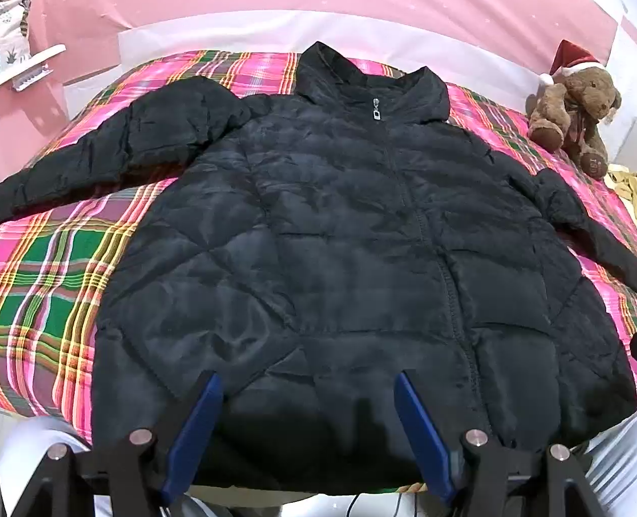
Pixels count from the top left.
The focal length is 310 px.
Q: Tell me: the point at <391, 508> or the black quilted puffer jacket located at <336, 258>, which is nearer the camera? Reply in plain English.
A: The closer one is the black quilted puffer jacket located at <336, 258>.
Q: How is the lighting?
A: Bright and clear
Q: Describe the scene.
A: A black puffer jacket is spread out on a colourful plaid cloth, with two gripper ends at the bottom of the view. A stuffed bear in a red and white hat sits at the upper right, and there are pink and white surfaces behind.
Q: From where this photo was taken, how far away is the point at <462, 273>? Reply in plain English.
A: It's about 23.4cm away.
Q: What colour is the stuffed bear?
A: The stuffed bear is brown.
Q: The point at <354, 51> closer than 50cm to the lens?
A: Nope.
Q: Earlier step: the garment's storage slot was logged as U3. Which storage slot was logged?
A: Slot U3
